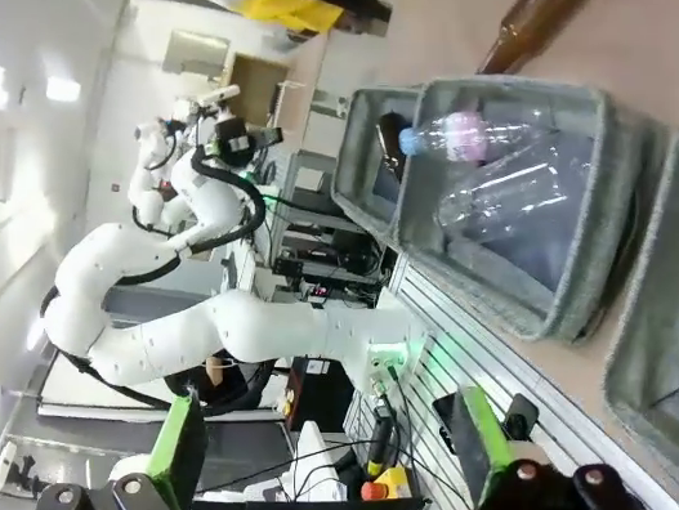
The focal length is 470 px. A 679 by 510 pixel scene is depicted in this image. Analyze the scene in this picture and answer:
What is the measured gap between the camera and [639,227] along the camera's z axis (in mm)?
351

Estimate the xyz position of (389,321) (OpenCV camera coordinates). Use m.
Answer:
(0.103, 0.135, 0.946)

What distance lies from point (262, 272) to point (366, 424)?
4.596ft

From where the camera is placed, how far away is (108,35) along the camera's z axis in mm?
4543

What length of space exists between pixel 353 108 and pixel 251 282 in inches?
62.20

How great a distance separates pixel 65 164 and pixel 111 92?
1327mm

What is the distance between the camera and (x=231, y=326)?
2.705 ft

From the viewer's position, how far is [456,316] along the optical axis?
825 millimetres

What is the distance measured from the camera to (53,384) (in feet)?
9.898

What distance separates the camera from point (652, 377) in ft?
0.965

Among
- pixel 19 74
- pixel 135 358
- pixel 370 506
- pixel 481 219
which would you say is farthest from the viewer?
pixel 19 74

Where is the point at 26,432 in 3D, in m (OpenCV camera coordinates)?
(-2.304, 1.285, 2.716)

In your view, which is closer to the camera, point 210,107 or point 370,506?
point 370,506

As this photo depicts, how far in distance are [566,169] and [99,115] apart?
5676mm

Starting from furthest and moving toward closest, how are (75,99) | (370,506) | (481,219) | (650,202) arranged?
(75,99) → (370,506) → (481,219) → (650,202)

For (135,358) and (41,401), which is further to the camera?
(41,401)

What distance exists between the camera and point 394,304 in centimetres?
100.4

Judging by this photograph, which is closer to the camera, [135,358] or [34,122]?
[135,358]

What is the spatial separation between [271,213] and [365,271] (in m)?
0.542

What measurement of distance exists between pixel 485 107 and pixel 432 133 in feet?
0.296

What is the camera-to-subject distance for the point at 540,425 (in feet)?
1.940

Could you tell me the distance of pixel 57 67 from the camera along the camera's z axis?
326.2 centimetres

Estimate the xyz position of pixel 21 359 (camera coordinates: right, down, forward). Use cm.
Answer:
(-281.2, 90.1, 338.3)
